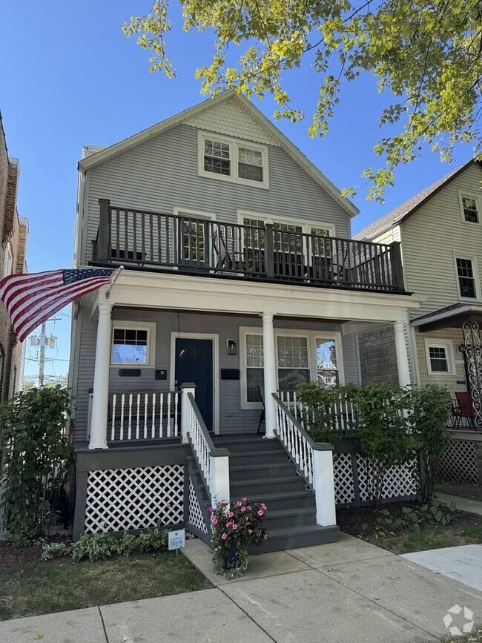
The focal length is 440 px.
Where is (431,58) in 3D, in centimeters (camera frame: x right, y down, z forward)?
(331, -456, 767)

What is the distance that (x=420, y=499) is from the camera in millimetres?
8180

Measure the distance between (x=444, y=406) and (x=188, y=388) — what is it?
4.47m

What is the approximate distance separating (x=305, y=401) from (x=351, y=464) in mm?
1705

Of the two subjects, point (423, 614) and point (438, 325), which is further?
point (438, 325)

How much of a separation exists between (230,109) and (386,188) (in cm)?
498

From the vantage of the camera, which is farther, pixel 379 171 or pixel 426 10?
pixel 379 171

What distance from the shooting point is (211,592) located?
14.4 feet

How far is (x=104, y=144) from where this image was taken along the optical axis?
11.0 metres

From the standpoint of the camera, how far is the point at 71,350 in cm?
923

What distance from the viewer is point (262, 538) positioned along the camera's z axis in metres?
4.98

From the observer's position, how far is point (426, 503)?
26.1 feet

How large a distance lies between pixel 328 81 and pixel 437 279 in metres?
7.77

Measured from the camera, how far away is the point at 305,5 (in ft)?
23.5

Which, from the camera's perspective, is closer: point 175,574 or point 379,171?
point 175,574

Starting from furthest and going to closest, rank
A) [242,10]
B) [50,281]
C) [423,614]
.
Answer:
[242,10] > [50,281] > [423,614]

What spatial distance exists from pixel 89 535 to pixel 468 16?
961 centimetres

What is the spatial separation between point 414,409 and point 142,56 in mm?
8036

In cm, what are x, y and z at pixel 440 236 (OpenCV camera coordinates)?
(632, -268, 1405)

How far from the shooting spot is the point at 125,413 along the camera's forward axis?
8430mm

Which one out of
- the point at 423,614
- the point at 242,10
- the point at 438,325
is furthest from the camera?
the point at 438,325

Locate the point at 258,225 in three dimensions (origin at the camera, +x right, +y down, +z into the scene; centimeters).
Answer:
(44, -241, 1108)

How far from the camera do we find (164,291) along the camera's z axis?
24.7 feet
